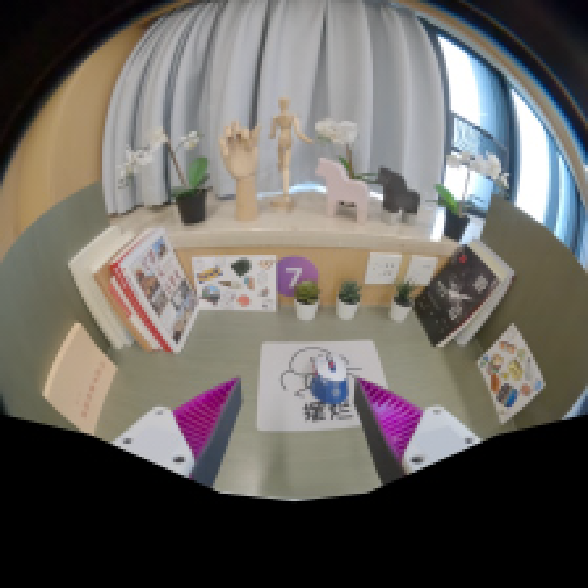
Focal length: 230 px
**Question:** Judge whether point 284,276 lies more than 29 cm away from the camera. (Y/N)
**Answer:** Y.

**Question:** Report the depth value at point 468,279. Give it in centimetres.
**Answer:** 44.8 cm.

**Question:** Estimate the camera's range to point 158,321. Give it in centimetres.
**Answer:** 41.1 cm.

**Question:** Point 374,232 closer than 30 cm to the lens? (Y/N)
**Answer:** N.

